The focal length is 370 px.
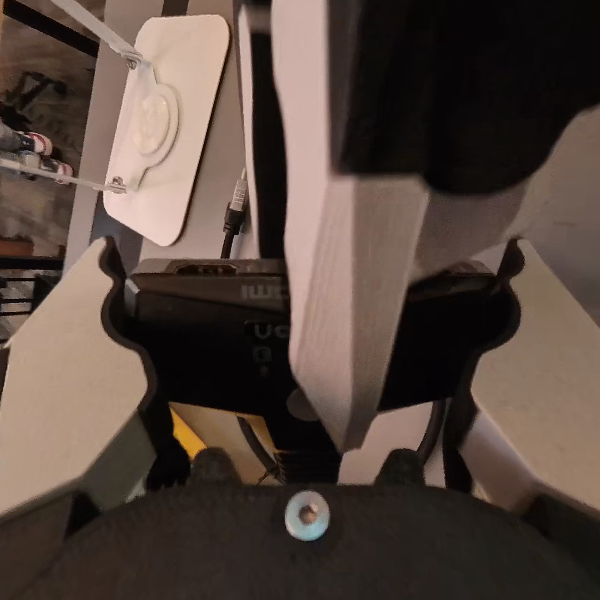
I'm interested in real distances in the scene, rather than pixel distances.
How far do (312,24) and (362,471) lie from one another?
26.1 centimetres

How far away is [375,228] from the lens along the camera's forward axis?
0.052m

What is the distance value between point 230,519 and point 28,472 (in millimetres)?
35

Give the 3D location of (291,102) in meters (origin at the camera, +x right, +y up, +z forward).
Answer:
(-0.001, 0.033, 0.058)

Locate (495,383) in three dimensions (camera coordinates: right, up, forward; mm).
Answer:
(38, -15, 73)

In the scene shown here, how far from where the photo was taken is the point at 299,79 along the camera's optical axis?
2.09 inches

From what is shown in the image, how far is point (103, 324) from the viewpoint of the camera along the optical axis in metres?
0.088

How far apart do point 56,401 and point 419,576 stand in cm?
6.6

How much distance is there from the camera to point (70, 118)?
6.737 ft

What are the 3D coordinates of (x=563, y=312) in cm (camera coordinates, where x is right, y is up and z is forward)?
(6.4, -0.2, 8.8)

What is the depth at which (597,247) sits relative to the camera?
171 mm

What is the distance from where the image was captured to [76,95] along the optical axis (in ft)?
6.573

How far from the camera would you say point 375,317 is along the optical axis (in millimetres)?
63

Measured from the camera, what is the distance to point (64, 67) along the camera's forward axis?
6.845ft

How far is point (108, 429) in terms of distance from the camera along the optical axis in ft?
0.221
